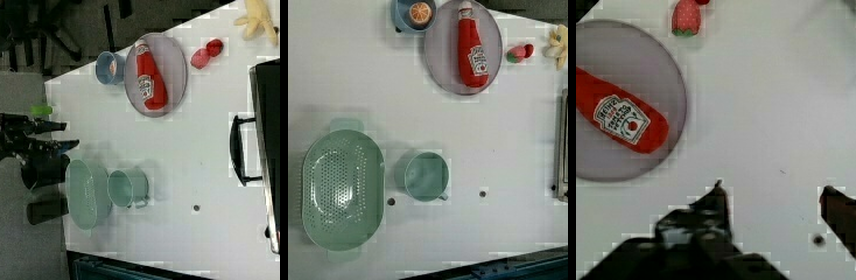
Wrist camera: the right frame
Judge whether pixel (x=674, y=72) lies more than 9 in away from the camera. yes
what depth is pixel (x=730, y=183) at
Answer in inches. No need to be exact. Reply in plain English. Measured from the camera, pixel (x=730, y=183) is 23 in away.
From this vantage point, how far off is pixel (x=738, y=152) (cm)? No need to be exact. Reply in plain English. Pixel (x=738, y=152) lies at roughly 59 cm from the camera.
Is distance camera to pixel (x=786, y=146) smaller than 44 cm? no
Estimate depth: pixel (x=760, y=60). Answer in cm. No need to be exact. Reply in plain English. Looking through the camera, pixel (x=760, y=60) is about 59 cm away.
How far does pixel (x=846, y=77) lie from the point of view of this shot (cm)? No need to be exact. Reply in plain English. Measured from the camera, pixel (x=846, y=77) is 60 cm away.
